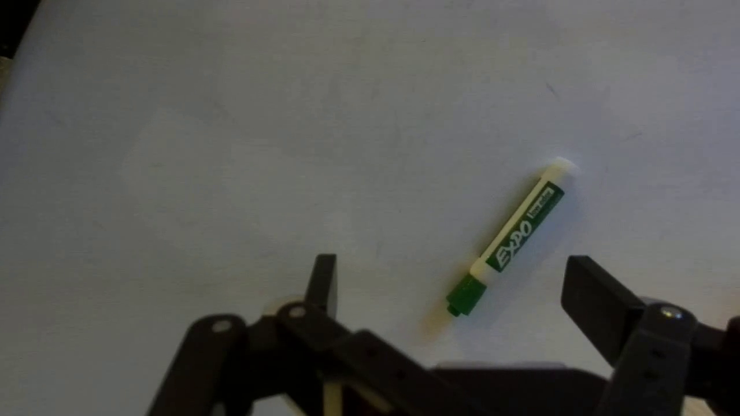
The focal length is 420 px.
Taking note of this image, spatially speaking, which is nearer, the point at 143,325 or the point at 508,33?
the point at 508,33

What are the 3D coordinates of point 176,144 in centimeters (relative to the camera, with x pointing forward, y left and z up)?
(27.2, 12.6, 4.2)

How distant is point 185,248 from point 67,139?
0.099 meters

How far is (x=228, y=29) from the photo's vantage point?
0.262m

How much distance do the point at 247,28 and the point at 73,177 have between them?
0.147 m

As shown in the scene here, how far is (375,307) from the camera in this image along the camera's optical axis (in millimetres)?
292

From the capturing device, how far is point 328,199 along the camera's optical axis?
0.921 feet

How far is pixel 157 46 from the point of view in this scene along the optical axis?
0.263 m

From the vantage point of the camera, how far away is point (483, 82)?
0.890 feet

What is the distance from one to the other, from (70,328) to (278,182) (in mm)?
175

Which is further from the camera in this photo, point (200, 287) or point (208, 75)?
point (200, 287)

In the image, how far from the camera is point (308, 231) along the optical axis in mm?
283

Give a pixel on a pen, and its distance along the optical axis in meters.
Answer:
[513, 237], 0.276 meters

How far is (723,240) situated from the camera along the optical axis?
28.9 centimetres

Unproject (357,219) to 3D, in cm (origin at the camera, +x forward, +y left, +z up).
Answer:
(28.3, 1.0, -0.7)

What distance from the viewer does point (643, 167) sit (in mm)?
282

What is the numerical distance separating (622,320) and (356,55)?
210 millimetres
